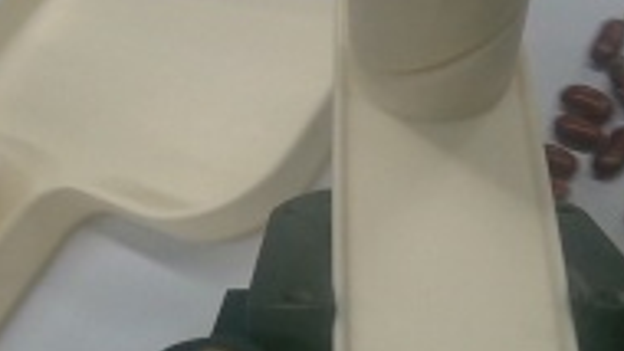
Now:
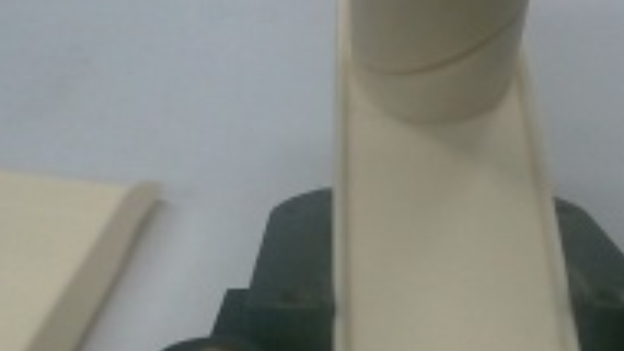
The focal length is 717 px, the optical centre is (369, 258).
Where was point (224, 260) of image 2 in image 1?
hidden
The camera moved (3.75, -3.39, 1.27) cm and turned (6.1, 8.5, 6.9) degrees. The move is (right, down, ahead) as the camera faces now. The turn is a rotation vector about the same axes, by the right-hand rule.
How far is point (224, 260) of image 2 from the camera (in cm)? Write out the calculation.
In image 1: hidden, so can't triangulate
Estimated depth ≈ 20.2 cm
